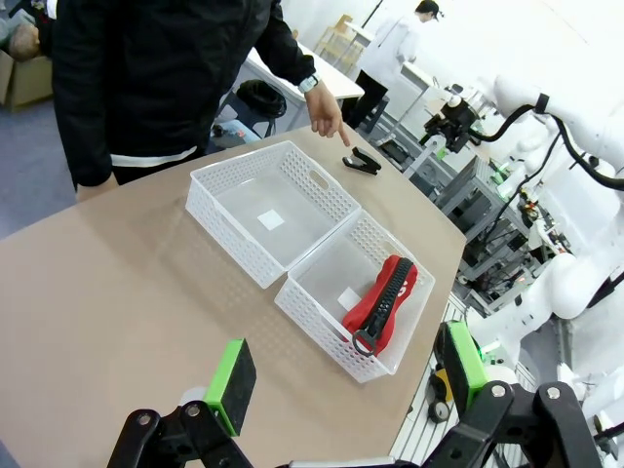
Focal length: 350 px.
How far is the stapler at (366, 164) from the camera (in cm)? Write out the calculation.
True size ~ 9.4 cm
Edge pixels: (350, 156), (379, 170)
Size in the image = sqrt((379 - 350)**2 + (170 - 156)**2) = 32 px
Depth = focal length * true size / size in the image = 350 * 9.4 / 32 = 102.8 cm
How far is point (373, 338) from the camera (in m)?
0.489
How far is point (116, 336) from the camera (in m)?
0.379
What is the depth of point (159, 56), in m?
0.481
